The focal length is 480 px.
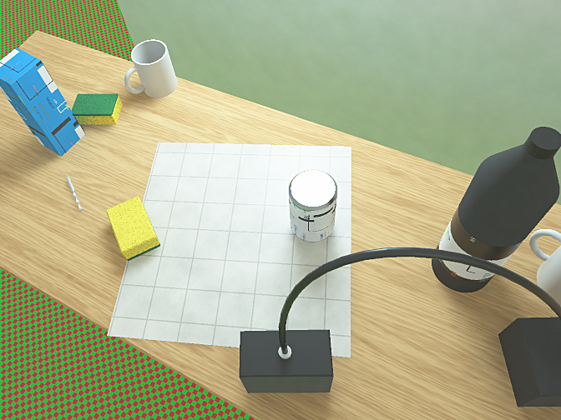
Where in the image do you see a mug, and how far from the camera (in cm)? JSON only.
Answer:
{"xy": [154, 73], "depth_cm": 93.5}

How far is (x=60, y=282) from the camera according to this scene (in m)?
0.779

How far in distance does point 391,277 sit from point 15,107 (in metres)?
0.728

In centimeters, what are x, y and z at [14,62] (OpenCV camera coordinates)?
(-45.6, -25.4, 78.3)

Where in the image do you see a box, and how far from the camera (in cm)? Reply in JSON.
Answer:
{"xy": [37, 100], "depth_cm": 81.2}

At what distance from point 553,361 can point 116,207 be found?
0.679 metres

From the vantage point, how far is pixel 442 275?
740 mm

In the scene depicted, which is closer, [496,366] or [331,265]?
[331,265]

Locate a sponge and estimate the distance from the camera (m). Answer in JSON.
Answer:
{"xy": [133, 228], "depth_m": 0.787}

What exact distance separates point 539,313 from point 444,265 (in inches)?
6.05

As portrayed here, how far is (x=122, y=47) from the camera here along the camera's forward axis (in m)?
2.181

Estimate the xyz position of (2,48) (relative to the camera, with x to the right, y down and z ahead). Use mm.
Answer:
(-1360, -790, 2227)

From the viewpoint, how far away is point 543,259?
743 millimetres

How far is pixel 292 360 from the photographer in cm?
59.5

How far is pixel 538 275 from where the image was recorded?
0.746 m

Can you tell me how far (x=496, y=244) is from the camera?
60.9 cm

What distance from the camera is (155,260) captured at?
31.20 inches

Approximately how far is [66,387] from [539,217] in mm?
1359
